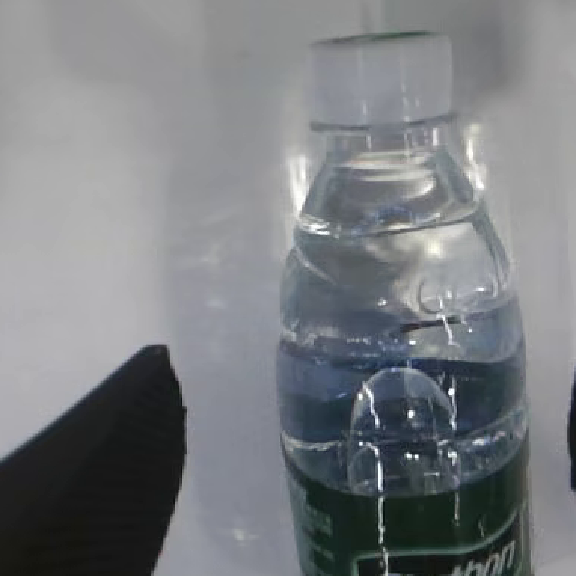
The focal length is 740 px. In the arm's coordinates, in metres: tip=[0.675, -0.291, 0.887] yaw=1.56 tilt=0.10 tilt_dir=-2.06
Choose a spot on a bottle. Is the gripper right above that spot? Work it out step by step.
Bottle: at (406, 373)
Spot straight below the gripper: (382, 271)
Gap right in the image ≈ 0.005 m
Gap up in the image ≈ -0.021 m
Image right, in the arm's axes = (cos(yaw), sin(yaw)) = (cos(1.56), sin(1.56)) = (0.011, 1.000)
Image up, in the arm's axes = (-sin(yaw), cos(yaw)) = (-1.000, 0.011)
Move = gap right × image right + gap up × image up = 0.005 × (0.011, 1.000) + (-0.021) × (-1.000, 0.011) = (0.021, 0.005) m
Goal = tip + move = (0.675, -0.291) + (0.021, 0.005) = (0.696, -0.286) m
Distance to move = √(0.021² + 0.005²) = 0.022 m
Lined up (within 0.02 m)? 0.022 ≥ 0.02, so no
